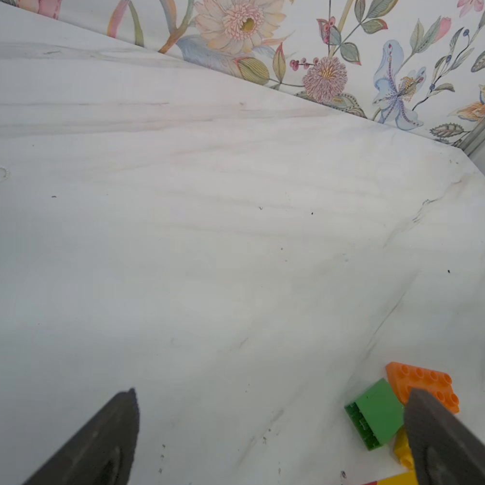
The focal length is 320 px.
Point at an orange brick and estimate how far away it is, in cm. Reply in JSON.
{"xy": [408, 376], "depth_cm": 27.7}
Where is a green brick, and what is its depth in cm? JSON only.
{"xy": [375, 411], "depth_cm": 23.8}
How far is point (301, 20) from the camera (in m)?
0.532
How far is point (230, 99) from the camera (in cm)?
47.5
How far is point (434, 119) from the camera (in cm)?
76.7
